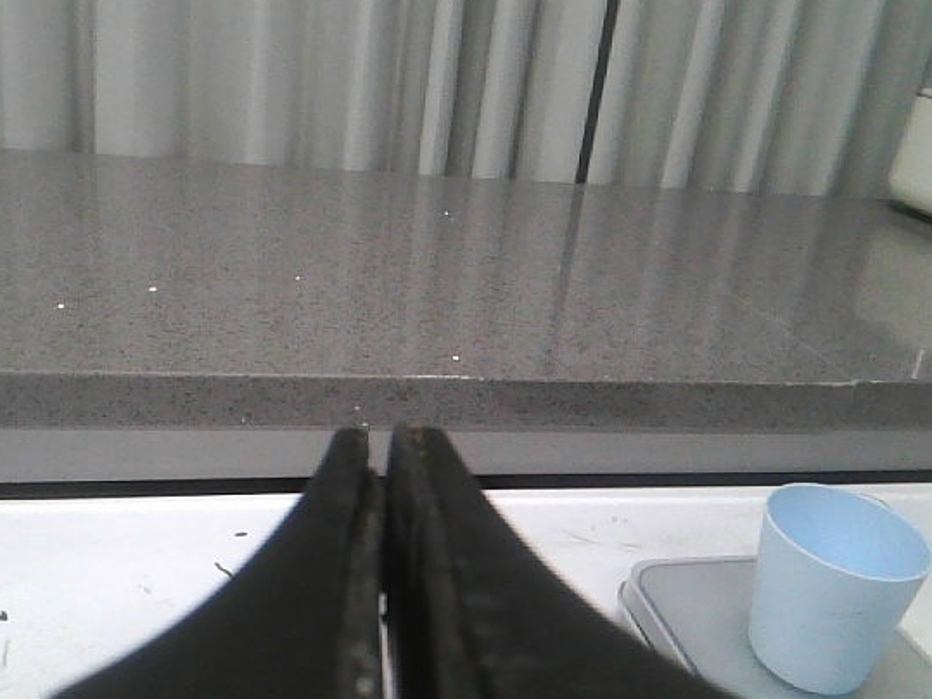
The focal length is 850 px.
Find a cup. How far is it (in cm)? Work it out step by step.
Position in the image: (829, 628)
Endpoints: (816, 692), (856, 494)
Size in pixels = √((856 − 816)² + (692 − 494)²) = 202 px
Actual size ≈ 10.1 cm
Depth = focal length × actual size ÷ size in pixels = 850 × 10.1 ÷ 202 = 42.5 cm
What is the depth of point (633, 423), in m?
0.64
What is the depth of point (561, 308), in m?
0.75
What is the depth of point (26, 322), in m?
0.62
